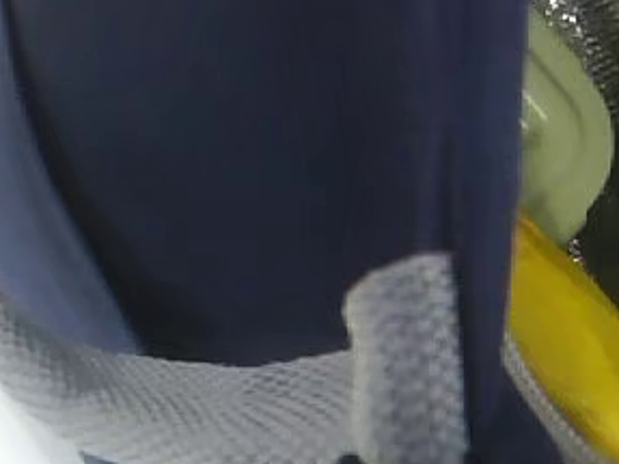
**Say how far the point at (x=428, y=415) is from the point at (x=432, y=344). In centimetres, please.**
0.7

**Depth to the point at (x=428, y=415), please. In centimetres, please.**
10.3

**Tell me the distance from the viewpoint to the point at (x=404, y=339). In centimetres, please.**
10.4

**Please compute the straight-line distance between the point at (x=410, y=393) and the point at (x=404, y=339). In centimetres, please.**
0.5

**Looking at this photo, what's the depth of the point at (x=410, y=393) in centimetres?**
10.4

**The point at (x=432, y=344) — depth in centimetres?**
10.4

